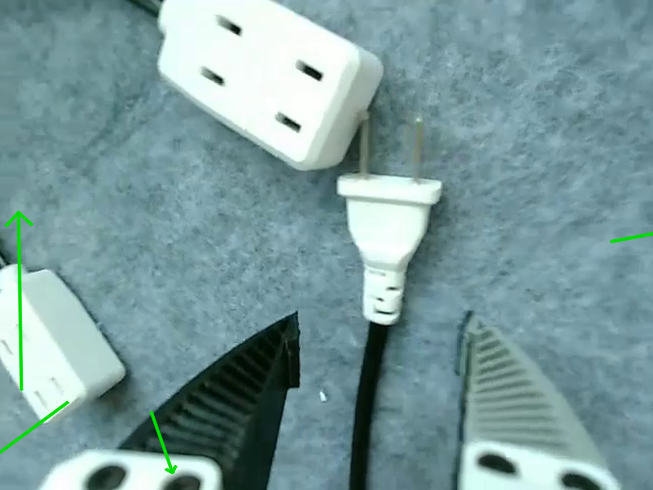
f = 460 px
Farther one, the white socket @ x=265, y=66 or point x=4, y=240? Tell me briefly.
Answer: Point x=4, y=240.
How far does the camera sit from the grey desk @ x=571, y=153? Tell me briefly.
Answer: Roughly 4.2 inches.
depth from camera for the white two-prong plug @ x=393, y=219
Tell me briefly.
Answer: 4.5 inches, roughly.
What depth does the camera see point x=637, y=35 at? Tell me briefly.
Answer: 3.7 inches.
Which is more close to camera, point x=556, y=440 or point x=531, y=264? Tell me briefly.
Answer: Point x=556, y=440 is in front.
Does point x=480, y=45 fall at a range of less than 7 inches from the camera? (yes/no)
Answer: yes
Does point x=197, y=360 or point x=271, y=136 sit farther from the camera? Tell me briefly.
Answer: Point x=197, y=360, by depth.
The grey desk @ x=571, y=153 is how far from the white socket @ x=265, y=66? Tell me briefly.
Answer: That's roughly 2.8 inches.
